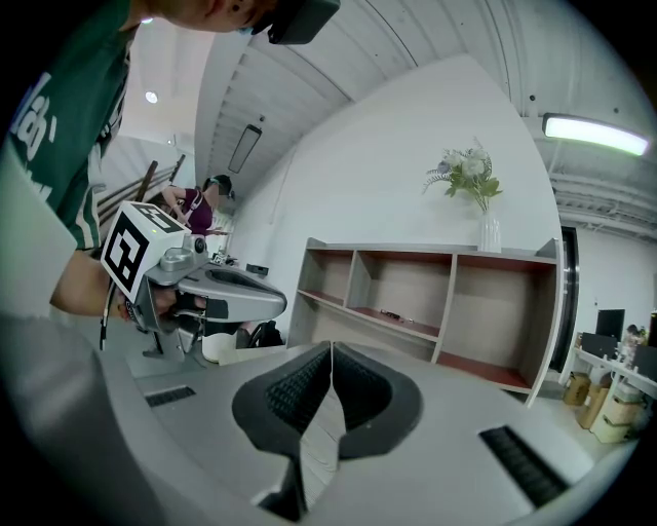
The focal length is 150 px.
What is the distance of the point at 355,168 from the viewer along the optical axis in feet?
2.965

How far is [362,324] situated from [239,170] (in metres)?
3.097

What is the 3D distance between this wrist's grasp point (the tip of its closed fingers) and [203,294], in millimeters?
109

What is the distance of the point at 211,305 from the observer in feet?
0.387

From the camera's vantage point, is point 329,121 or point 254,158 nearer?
point 329,121

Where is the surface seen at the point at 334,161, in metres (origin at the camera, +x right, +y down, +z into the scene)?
(0.032, -0.805, 1.105)

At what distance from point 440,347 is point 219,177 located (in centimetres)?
183.5

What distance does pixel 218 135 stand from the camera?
1.888 metres

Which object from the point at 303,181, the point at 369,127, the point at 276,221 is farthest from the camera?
the point at 276,221

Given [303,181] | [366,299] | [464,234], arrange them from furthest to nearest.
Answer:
1. [303,181]
2. [366,299]
3. [464,234]

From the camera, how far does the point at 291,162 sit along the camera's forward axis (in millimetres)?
1868

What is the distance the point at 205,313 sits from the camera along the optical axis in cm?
11.7

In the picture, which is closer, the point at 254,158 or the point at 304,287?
the point at 304,287

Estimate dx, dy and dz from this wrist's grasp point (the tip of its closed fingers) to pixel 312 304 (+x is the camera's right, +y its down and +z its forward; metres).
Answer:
(-0.091, 0.182, 0.744)

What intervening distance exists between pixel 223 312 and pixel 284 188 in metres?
1.922

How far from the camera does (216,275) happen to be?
0.517ft

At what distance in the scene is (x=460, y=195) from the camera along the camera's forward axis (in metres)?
0.454

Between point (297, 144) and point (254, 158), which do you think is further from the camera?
point (254, 158)

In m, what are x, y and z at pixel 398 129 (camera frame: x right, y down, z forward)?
(0.409, -0.792, 0.709)

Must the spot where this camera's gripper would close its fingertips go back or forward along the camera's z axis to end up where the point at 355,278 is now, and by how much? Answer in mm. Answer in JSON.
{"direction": "forward", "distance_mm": 474}

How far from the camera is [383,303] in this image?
591 millimetres

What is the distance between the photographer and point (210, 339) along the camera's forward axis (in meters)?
1.016

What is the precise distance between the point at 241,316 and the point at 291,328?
71.7 centimetres

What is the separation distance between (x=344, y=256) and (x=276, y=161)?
2.760 metres

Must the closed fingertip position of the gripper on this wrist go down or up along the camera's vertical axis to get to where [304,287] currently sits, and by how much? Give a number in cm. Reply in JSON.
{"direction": "down", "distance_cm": 7.8}

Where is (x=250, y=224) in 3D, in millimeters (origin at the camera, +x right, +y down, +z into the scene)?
(-1413, -687, 2551)

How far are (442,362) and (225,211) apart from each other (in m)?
5.672
